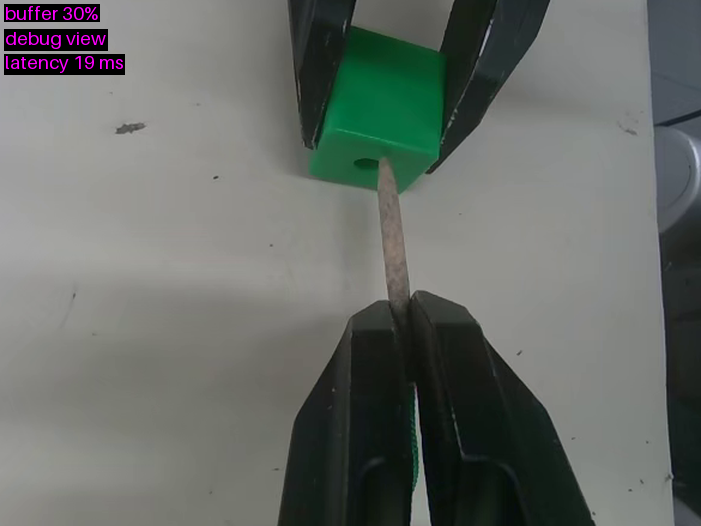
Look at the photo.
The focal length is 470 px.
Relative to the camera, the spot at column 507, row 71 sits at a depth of 0.105 m.
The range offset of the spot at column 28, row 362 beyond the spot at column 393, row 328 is 0.025 m.
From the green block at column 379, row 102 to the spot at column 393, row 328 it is 0.055 m.
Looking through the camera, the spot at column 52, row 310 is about 0.108 m away.
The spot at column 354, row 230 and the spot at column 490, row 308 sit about 0.043 m from each other.
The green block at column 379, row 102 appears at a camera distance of 0.108 m.
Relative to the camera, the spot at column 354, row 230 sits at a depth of 0.127 m.
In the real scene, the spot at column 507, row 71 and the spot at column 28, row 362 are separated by 0.124 m, point to point.
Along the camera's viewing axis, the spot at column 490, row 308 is 0.130 m out.
